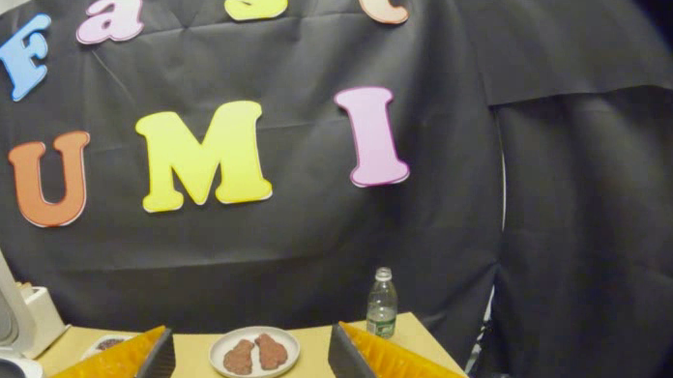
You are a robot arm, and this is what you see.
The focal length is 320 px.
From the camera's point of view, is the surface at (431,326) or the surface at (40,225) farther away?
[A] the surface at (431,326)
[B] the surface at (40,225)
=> A
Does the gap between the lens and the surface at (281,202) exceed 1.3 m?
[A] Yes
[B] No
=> B
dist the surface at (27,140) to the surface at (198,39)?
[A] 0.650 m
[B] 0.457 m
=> A
